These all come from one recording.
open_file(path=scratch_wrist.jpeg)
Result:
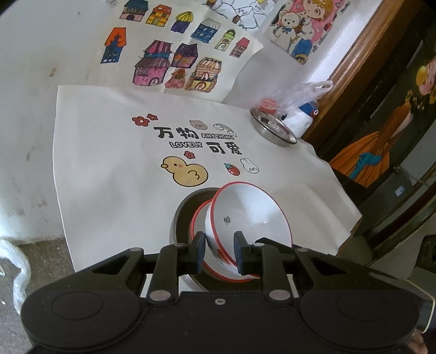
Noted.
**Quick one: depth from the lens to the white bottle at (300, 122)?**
64.7 centimeters

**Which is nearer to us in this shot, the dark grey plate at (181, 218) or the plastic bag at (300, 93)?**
the dark grey plate

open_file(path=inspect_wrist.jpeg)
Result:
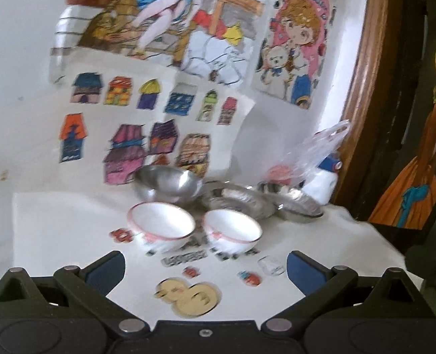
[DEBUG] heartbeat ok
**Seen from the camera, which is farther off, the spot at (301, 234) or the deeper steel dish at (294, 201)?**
the deeper steel dish at (294, 201)

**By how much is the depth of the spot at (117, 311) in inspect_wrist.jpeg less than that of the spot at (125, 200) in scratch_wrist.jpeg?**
15.5 centimeters

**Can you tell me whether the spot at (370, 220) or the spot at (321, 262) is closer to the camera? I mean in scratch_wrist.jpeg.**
the spot at (321, 262)

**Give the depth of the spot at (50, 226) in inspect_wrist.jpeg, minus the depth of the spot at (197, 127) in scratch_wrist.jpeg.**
-12.1 centimeters

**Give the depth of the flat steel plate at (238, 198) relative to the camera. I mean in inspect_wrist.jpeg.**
54.1 centimeters

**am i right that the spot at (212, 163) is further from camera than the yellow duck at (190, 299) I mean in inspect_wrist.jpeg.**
yes

